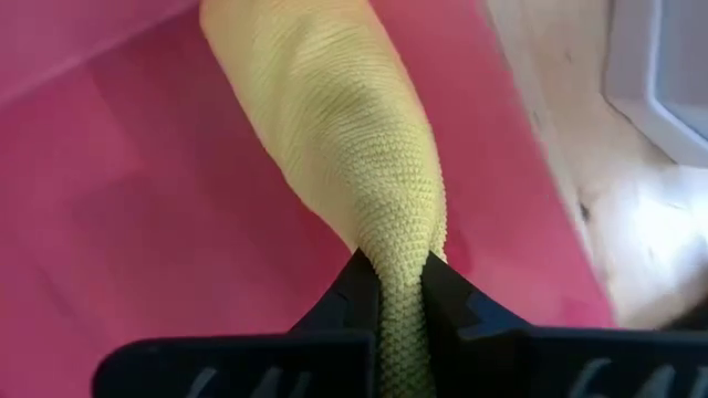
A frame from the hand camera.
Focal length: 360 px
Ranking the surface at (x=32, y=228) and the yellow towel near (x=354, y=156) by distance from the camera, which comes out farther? the surface at (x=32, y=228)
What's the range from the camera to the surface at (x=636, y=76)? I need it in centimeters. about 18.1 cm
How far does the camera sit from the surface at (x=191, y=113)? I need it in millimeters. about 141 mm
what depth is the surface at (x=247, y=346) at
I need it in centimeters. about 3.5 cm
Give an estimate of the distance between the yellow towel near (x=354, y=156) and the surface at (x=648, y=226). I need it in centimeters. about 19.3 cm
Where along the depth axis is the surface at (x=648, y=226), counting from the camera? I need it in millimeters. about 198 mm
